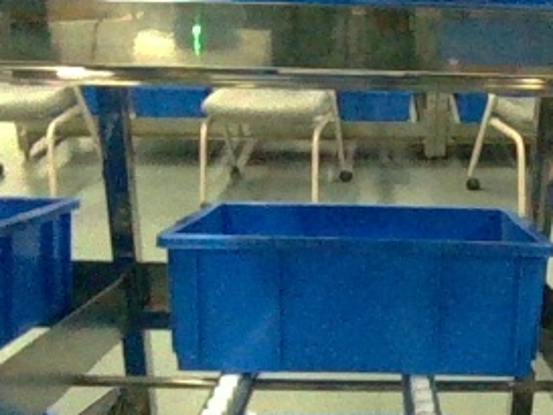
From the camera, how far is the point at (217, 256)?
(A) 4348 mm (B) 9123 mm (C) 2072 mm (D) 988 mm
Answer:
D
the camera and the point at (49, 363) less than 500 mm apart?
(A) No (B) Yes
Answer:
A
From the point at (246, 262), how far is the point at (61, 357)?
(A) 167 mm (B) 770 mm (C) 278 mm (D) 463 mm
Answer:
C
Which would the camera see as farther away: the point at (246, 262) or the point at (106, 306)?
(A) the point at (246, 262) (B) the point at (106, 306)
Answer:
B
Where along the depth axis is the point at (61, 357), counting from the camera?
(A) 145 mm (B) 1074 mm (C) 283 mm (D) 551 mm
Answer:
B
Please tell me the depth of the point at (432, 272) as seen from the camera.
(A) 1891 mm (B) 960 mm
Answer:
B
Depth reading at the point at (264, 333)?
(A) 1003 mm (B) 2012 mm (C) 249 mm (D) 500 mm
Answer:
A
